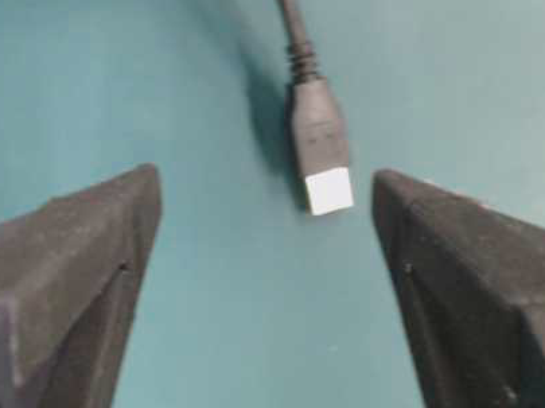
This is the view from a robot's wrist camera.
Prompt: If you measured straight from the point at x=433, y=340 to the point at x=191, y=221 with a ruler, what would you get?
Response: roughly 13.2 centimetres

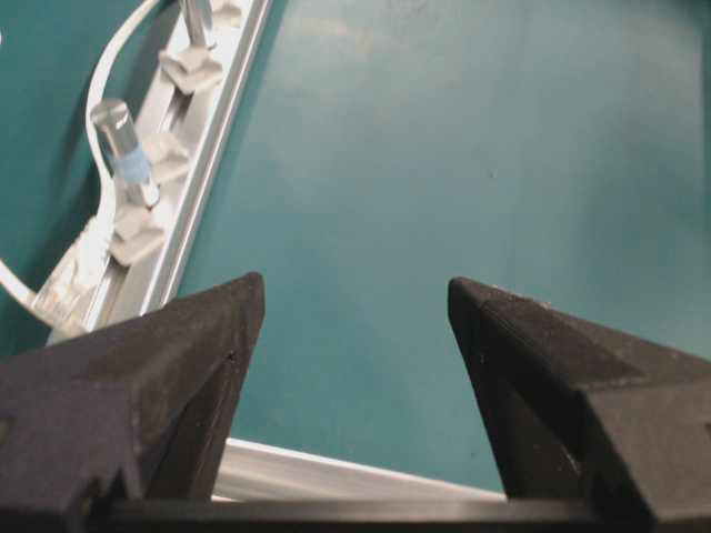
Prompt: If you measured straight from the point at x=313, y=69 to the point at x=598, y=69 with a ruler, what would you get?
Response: roughly 13.8 centimetres

